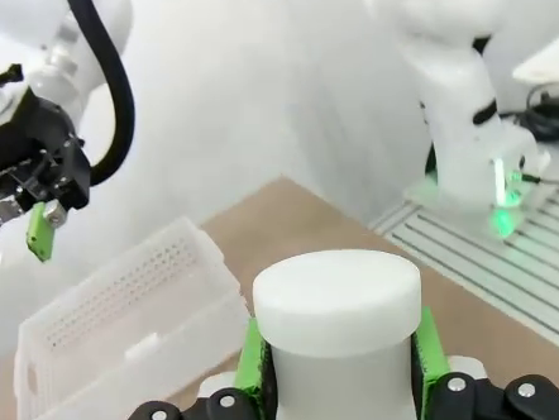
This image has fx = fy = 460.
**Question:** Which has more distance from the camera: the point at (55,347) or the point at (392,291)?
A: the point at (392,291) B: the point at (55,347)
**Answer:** B

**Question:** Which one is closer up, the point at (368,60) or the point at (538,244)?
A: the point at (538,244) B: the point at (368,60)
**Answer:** A

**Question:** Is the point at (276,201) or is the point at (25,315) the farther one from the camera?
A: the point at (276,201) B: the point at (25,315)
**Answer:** B

